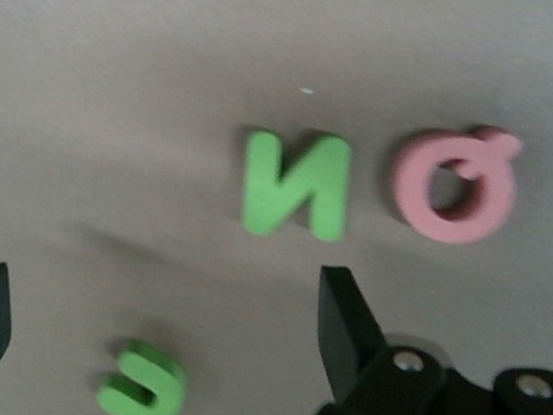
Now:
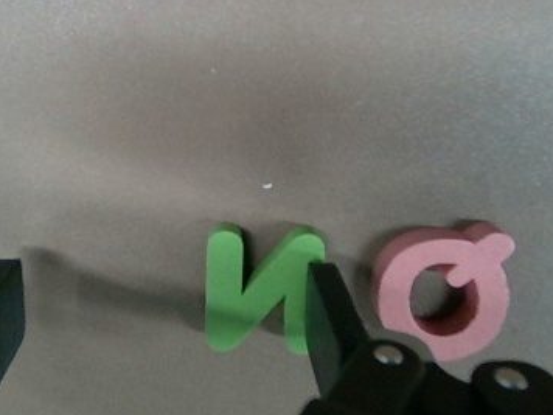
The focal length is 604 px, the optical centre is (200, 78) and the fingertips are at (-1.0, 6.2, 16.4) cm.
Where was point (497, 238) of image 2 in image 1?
[506, 138]
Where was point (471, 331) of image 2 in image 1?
[481, 220]
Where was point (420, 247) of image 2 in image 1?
[435, 145]
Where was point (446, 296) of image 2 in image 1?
[458, 188]
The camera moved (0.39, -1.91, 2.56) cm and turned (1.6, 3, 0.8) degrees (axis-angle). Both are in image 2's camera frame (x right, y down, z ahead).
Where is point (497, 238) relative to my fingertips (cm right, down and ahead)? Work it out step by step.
Same point in image 1: (506, 138)
Lens distortion: small
Without the rotation = (506, 138) rotated by (-1.6, -3, -0.8) degrees = (469, 149)
Disparity in y = 149 - 238 = -89 px
Pixels from centre = 149 - 78 = 71 px
Depth = (focal length * move down - pixels from centre * move ahead) / disparity = (604 * (-1.91) - 71 * 2.56) / (-89) = (-1153.64 - 181.76) / (-89) = -1335.4 / (-89) = 15.0 cm
Right of the camera = (x - centre x) * depth / focal length = (497 - 200) * 15.0 / 604 = 7.4 cm
Down from the camera = (y - centre y) * depth / focal length = (238 - 78) * 15.0 / 604 = 4.0 cm
From the fingertips = (right, down, depth) - fingertips = (7.4, 4.0, 15.0) - (-1.0, 6.2, 16.4) = (8.4, -2.2, -1.4) cm
Between the fingers? no
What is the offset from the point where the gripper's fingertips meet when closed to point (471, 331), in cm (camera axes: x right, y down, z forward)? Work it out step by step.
Same point in image 1: (481, 220)
Lens distortion: small
Without the rotation = (481, 220) rotated by (-1.6, -3, -0.8) degrees = (447, 231)
Disparity in y = 231 - 331 = -100 px
Pixels from centre = 231 - 78 = 153 px
Depth = (focal length * move down - pixels from centre * move ahead) / disparity = (604 * (-1.91) - 153 * 2.56) / (-100) = (-1153.64 - 391.68) / (-100) = -1545.32 / (-100) = 15.5 cm
Right of the camera = (x - centre x) * depth / focal length = (471 - 200) * 15.5 / 604 = 7.0 cm
Down from the camera = (y - centre y) * depth / focal length = (331 - 78) * 15.5 / 604 = 6.5 cm
From the fingertips = (right, down, depth) - fingertips = (7.0, 6.5, 15.5) - (-1.0, 6.2, 16.4) = (8.0, 0.3, -0.9) cm
Between the fingers? no
